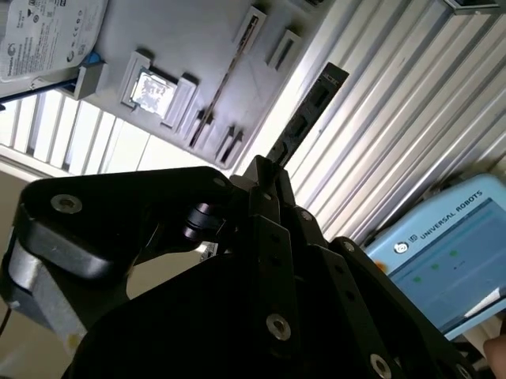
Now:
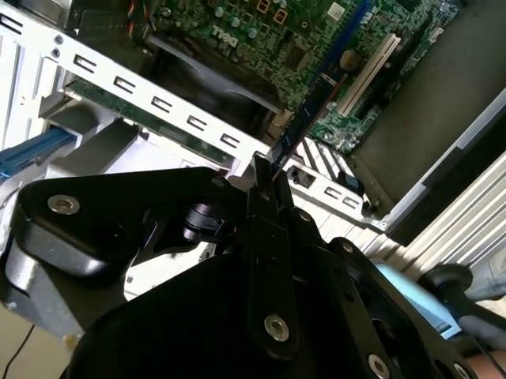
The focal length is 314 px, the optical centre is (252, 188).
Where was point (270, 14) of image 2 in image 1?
out of view
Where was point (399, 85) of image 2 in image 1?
out of view
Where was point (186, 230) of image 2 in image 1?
on the gripper
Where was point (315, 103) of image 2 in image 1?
moved
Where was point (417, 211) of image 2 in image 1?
out of view
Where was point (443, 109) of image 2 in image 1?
out of view
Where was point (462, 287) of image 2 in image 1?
out of view
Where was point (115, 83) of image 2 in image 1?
out of view
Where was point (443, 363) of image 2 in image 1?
on the gripper
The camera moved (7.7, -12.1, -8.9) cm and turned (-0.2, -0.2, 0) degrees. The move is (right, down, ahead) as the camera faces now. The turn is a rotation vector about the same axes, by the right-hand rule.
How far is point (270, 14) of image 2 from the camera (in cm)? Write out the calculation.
Match in image 1: out of view, so can't triangulate
Depth ≈ 29.2 cm
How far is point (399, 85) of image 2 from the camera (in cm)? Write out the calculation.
Match in image 1: out of view, so can't triangulate
Depth ≈ 32.4 cm
